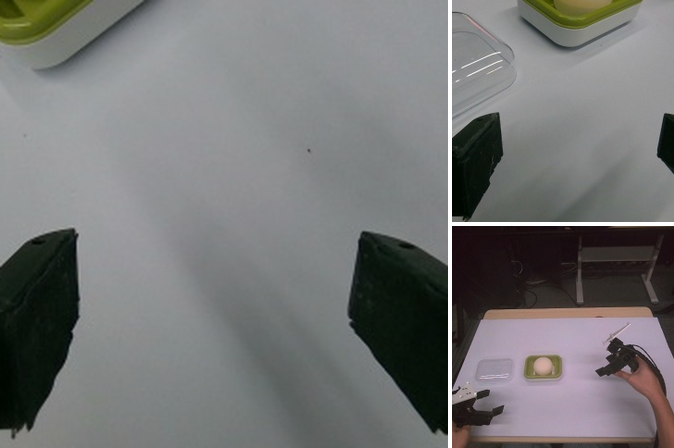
more remote of the point at (404,254) and the container seen at (51,29)	the container seen at (51,29)
farther from camera (the point at (389,329) vs the point at (77,347))	the point at (77,347)
estimated depth of the point at (209,43)	197 mm
depth order the point at (221,140) vs the point at (148,418) - farther	the point at (221,140)
3D dist the point at (221,140) to the container seen at (51,29)	90 mm
the point at (389,329) to the point at (148,418) dist	112 mm
distance camera to the point at (320,155)	181 mm
the point at (209,43) to the point at (404,254) straight line	150 mm
